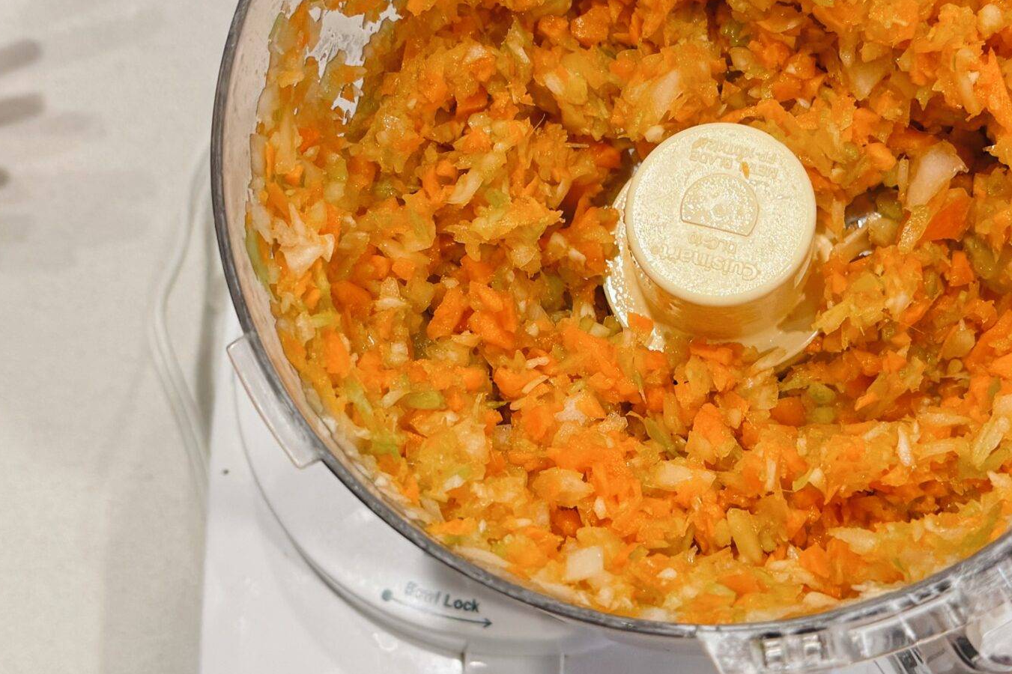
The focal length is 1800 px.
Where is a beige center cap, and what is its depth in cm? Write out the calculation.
Pixel: (717, 238)
Endpoints: (713, 125), (720, 338)
Span in the image = sqrt((720 - 713)**2 + (338 - 125)**2) = 213 px
Physical span ~ 4.8 cm
Distance = focal length * physical span / span in the image = 1800 * 4.8 / 213 = 40.6 cm
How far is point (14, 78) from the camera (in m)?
0.504
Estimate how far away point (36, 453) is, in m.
0.478
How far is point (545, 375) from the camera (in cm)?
39.3
